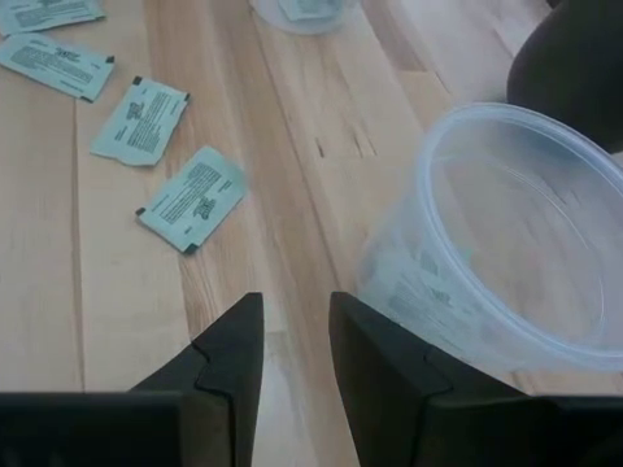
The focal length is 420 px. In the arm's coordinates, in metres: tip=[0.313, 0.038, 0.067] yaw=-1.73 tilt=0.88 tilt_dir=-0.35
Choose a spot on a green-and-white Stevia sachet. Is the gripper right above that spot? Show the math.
Green-and-white Stevia sachet: at (69, 69)
Going straight down, the gripper lands at: (237, 373)
Error right in the image ≈ -0.102 m
Error up in the image ≈ 0.165 m
Image right, in the arm's axes = (cos(yaw), sin(yaw)) = (cos(-1.73), sin(-1.73)) = (-0.159, -0.987)
Image up, in the arm's axes = (-sin(yaw), cos(yaw)) = (0.987, -0.159)
Move = error right × image right + error up × image up = -0.102 × (-0.159, -0.987) + 0.165 × (0.987, -0.159) = (0.179, 0.074) m
Goal = tip + move = (0.313, 0.038) + (0.179, 0.074) = (0.492, 0.112) m
Distance to move = √(0.179² + 0.074²) = 0.194 m
Lined up (within 0.02 m)? 0.194 ≥ 0.02, so no
